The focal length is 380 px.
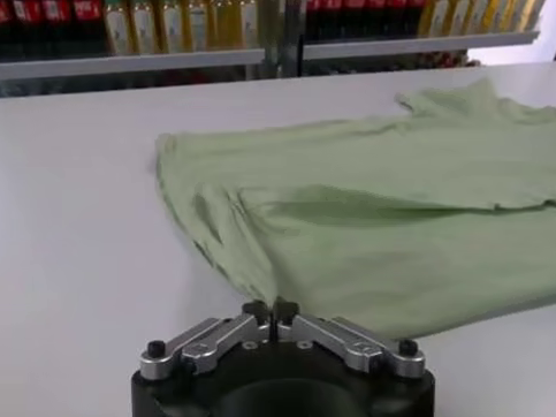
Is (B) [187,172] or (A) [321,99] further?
(A) [321,99]

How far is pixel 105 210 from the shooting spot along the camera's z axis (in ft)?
1.090

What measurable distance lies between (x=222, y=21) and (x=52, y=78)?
1.867ft

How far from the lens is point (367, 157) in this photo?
16.79 inches

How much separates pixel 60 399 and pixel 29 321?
0.212ft

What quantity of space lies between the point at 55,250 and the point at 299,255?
192mm

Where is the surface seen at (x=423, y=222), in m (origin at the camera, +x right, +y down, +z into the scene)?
(0.120, 0.012, 0.325)

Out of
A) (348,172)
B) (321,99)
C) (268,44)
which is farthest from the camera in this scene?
(268,44)

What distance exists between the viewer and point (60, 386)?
0.653 ft

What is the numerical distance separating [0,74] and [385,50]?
1.109 meters

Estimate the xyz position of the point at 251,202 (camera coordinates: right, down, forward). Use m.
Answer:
(-0.023, -0.005, 0.328)

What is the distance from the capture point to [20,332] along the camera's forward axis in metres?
0.224

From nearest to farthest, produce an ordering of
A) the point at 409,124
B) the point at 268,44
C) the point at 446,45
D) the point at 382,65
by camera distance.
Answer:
1. the point at 409,124
2. the point at 268,44
3. the point at 446,45
4. the point at 382,65

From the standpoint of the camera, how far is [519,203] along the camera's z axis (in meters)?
0.355

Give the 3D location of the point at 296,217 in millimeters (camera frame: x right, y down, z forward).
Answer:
(15, 7, 319)

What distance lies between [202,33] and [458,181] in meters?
0.899

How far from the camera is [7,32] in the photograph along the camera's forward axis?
91.0cm

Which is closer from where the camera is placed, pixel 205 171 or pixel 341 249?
pixel 341 249

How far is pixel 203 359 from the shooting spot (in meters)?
0.152

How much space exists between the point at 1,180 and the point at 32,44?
800 millimetres

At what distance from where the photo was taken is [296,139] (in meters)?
0.448

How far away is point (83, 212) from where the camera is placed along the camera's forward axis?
0.327 m
